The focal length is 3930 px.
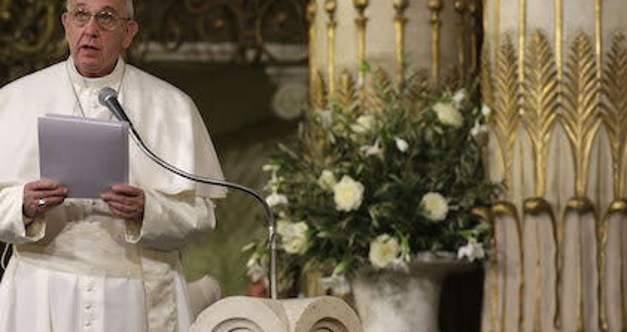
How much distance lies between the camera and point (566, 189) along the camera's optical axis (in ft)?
52.7

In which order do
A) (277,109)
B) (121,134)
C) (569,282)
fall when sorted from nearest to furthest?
(121,134) → (569,282) → (277,109)

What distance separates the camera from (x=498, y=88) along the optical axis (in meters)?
16.3

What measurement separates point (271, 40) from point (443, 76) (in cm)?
575

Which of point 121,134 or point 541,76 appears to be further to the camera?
point 541,76

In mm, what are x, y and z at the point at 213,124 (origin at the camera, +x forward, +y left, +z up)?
(24540, 622, 260)

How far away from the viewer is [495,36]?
1650 centimetres

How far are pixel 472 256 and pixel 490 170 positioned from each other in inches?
27.5

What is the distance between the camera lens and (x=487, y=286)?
1623 centimetres

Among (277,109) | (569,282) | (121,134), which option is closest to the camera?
(121,134)

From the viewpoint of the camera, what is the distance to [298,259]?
54.2ft

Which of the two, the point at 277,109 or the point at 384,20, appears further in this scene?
the point at 277,109

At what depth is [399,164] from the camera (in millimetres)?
16060

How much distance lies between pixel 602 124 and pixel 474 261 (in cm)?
82

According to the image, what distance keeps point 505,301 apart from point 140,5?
6.95 metres

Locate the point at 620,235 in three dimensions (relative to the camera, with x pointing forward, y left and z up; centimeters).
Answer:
(1593, -124, -28)

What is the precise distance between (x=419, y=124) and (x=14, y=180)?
11.2 ft

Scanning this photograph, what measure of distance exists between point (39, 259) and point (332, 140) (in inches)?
145

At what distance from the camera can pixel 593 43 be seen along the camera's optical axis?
16.1 meters

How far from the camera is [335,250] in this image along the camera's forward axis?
16.1 meters

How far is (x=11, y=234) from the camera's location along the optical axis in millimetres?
12603

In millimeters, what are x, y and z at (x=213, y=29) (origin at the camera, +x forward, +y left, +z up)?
(22831, 579, 795)
